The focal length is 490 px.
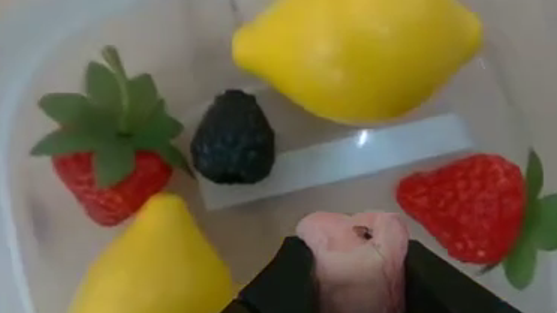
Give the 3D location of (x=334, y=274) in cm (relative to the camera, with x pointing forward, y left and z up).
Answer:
(9.5, -1.1, -2.4)

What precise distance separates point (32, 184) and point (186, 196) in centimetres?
6.7

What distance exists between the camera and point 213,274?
0.134 m

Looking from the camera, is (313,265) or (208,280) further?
(208,280)

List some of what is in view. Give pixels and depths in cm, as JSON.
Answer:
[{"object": "dark blackberry", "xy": [232, 138], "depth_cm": 13.7}, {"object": "large yellow lemon", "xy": [358, 36], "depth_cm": 12.6}]

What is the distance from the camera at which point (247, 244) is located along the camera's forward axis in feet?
0.550

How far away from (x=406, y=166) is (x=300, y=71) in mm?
56

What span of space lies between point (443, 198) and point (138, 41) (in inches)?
5.11

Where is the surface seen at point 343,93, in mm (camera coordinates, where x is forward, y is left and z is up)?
(133, -18, 17)

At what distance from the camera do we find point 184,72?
0.178m

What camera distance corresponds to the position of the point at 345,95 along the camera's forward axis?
133mm

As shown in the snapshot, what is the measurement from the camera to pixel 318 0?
12.9cm

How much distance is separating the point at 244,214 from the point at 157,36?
80 mm

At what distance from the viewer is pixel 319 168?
168mm

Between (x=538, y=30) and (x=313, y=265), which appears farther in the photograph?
(x=538, y=30)

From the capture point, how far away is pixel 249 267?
6.54 inches

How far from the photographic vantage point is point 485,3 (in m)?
0.190

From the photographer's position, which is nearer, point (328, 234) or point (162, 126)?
point (328, 234)
